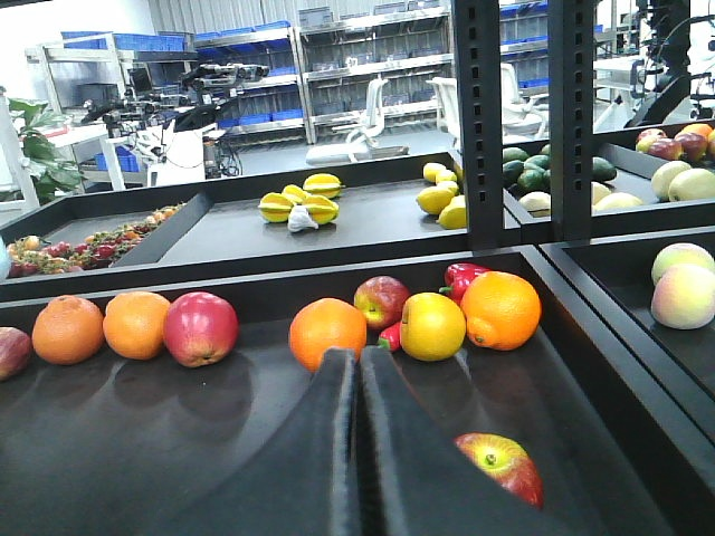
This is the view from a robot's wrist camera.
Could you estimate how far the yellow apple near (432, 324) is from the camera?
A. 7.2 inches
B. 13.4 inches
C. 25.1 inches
C.

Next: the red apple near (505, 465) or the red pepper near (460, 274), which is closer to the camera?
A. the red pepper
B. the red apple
B.

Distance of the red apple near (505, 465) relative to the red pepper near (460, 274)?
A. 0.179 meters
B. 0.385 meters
B.

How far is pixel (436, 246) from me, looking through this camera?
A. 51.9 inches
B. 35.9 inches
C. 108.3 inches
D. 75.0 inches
B.

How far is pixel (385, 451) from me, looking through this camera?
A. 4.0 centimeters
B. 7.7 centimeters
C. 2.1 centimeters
B.

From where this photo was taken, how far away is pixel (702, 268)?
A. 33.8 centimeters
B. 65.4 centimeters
B.

